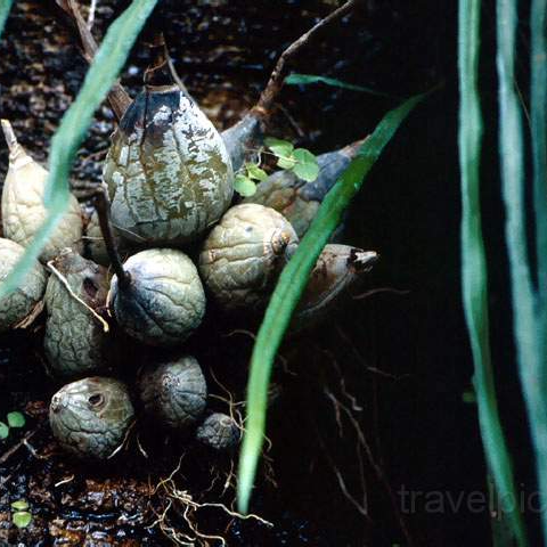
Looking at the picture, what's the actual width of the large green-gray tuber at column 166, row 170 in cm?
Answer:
4.8
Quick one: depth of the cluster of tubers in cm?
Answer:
43.8
